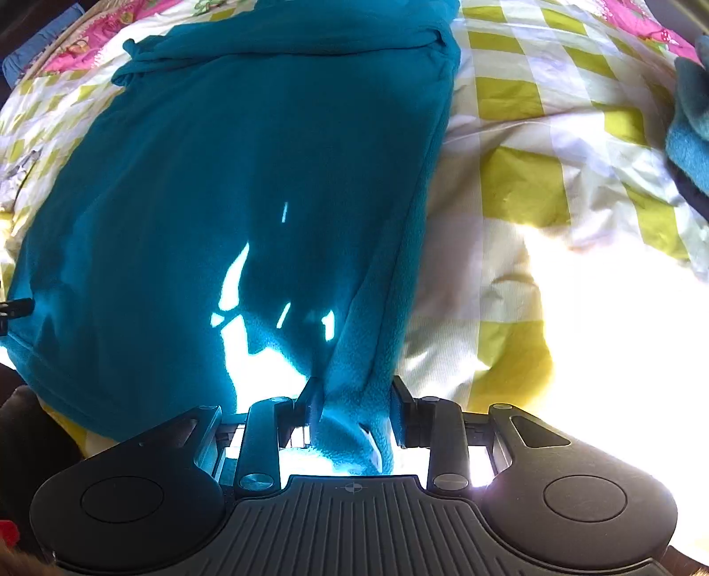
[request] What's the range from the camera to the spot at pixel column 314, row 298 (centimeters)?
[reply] 14.9 cm
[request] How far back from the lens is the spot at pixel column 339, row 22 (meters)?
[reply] 0.238 m
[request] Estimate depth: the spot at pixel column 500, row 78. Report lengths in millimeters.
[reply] 207 mm
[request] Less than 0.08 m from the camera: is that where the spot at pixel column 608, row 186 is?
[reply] No
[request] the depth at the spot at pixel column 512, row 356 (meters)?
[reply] 0.142 m
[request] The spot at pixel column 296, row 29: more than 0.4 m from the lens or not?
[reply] No
